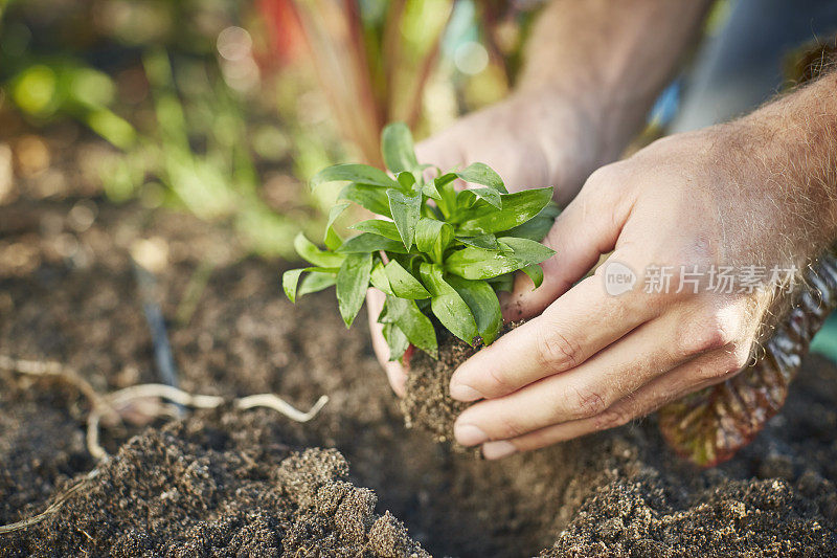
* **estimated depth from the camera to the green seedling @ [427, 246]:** 29.9 cm
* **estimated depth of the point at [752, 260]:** 30.5 cm
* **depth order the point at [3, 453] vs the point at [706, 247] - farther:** the point at [3, 453]
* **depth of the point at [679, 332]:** 30.0 cm
